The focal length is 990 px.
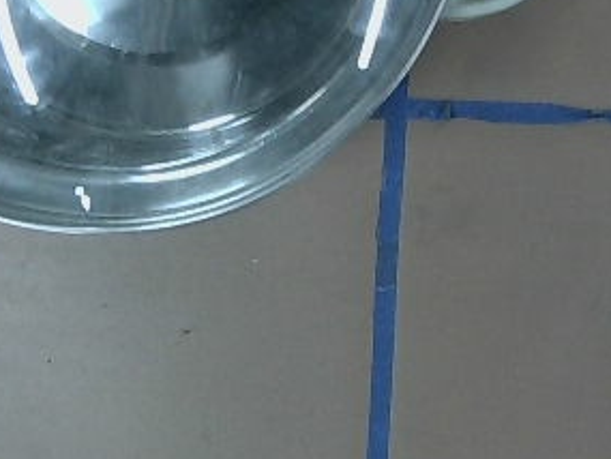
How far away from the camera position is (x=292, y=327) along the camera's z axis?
18.64 inches

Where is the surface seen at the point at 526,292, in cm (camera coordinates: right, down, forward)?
(10.3, 2.9, 46.6)

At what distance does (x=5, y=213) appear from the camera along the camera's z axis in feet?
1.12

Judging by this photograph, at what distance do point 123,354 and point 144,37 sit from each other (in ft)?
0.50

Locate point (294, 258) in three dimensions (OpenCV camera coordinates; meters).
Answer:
(-0.005, 0.013, 0.468)

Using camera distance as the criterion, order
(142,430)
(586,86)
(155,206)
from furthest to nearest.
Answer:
(142,430) > (586,86) > (155,206)

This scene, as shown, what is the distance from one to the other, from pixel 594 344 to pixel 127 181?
24.3cm

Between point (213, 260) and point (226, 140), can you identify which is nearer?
point (226, 140)

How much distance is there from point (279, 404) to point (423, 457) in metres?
0.07

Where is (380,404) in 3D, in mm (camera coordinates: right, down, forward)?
(36, 83, 479)

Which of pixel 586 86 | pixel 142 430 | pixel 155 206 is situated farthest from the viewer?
pixel 142 430

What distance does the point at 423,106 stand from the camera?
45.2cm

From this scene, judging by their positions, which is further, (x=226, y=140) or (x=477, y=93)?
(x=477, y=93)

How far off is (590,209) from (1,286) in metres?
0.28

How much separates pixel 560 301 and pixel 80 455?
241mm

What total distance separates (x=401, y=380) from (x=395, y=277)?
1.96 inches

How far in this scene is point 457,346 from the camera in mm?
472

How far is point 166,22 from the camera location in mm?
421

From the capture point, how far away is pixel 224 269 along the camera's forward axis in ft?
1.54

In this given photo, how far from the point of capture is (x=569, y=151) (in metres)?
0.45

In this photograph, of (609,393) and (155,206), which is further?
(609,393)

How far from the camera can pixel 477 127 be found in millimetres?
453

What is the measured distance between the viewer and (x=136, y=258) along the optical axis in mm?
471
